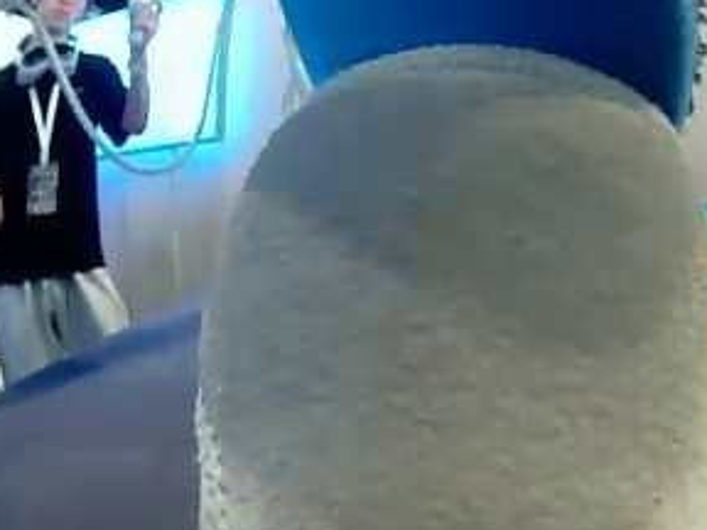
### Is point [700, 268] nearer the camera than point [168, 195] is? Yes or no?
Yes.

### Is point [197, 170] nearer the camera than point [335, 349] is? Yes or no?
No.

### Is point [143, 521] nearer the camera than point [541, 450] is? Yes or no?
No.

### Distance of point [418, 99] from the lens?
Roughly 2.5 inches.

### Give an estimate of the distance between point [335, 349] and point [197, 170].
Roughly 83.2 inches.

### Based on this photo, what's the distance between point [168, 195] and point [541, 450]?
Roughly 85.5 inches.

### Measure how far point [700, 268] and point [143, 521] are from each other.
Roughly 8.3 inches.

